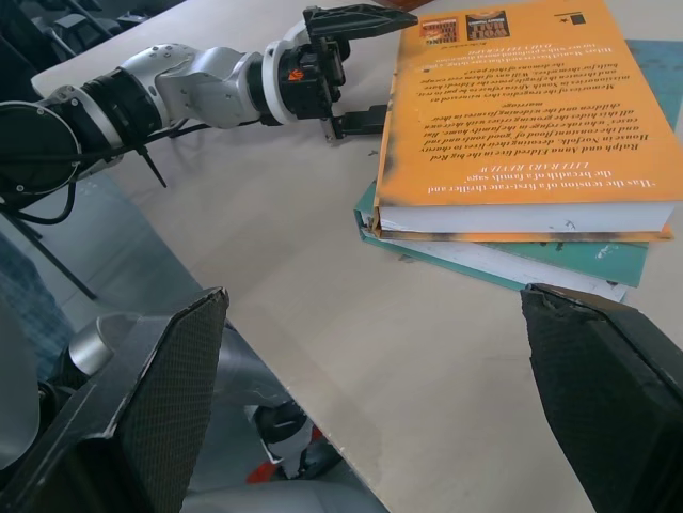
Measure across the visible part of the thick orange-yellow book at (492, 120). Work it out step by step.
True size ~ 16.0 cm
Opposite edges: (386, 120), (665, 120)
Size in the image = 665 - 386 = 279 px
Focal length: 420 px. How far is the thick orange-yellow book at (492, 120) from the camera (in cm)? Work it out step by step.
Distance from the camera = focal length * true size / size in the image = 420 * 16.0 / 279 = 24.1 cm
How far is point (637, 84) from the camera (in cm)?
25.5
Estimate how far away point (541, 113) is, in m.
0.254
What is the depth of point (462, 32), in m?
0.329
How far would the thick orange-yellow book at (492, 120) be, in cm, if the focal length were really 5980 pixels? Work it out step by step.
Distance from the camera = focal length * true size / size in the image = 5980 * 16.0 / 279 = 342.9 cm
